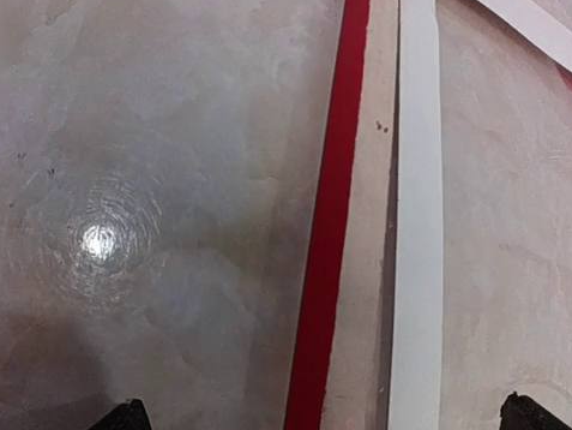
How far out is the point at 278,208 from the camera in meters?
0.137

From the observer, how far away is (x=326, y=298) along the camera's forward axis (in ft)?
0.399

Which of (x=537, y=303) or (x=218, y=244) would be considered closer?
(x=218, y=244)

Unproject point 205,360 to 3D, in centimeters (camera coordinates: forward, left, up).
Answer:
(11.4, 2.3, -4.1)

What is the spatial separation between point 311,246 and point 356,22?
0.309ft

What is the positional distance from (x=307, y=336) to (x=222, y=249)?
0.037 metres

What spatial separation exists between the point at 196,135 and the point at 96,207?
0.126ft

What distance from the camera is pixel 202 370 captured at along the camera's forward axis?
113mm

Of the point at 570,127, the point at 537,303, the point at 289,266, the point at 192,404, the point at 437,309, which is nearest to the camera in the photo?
the point at 192,404

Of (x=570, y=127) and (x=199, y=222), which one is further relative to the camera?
(x=570, y=127)

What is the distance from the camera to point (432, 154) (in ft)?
0.589

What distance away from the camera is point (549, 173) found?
0.237 metres

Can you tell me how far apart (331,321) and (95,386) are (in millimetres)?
68

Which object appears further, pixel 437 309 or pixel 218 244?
pixel 437 309

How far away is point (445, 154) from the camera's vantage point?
184 millimetres

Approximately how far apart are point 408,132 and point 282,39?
0.066 metres

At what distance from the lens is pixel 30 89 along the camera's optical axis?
0.346 ft

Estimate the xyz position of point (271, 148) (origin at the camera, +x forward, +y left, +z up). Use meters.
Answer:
(0.141, 0.005, 0.022)

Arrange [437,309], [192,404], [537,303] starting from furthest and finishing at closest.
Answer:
[537,303]
[437,309]
[192,404]

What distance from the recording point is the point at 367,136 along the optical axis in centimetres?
13.6

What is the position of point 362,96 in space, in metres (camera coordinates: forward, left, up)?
(0.139, -0.026, 0.040)

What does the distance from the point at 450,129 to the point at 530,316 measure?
0.108 m

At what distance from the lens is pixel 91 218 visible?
108mm
